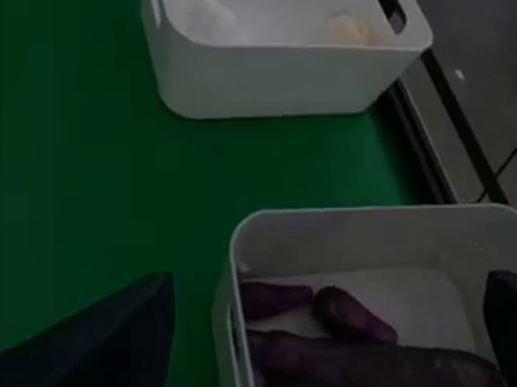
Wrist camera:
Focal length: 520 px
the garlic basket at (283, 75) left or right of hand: left
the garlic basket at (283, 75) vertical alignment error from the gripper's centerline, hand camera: up: 1.6 cm
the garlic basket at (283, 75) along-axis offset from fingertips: 25.7 cm
